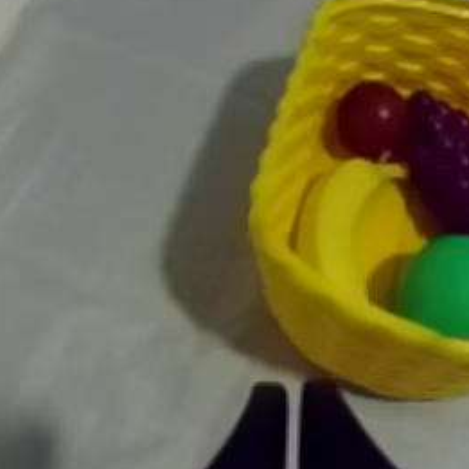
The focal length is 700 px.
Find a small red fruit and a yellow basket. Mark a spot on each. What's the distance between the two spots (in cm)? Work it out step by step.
Small red fruit: at (372, 119), depth ≈ 43.5 cm
Yellow basket: at (394, 358), depth ≈ 29.8 cm
Offset in the image plane ≈ 12.7 cm
Depth offset = 43.5 - 29.8 = 13.7 cm
Distance = √(offset in the image plane² + depth offset²) = √(12.7² + 13.7²) = 18.7 cm
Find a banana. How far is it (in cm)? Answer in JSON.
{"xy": [345, 218], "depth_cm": 40.3}
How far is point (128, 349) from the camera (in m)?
0.37
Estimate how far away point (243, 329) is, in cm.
38.1
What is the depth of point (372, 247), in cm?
41.3
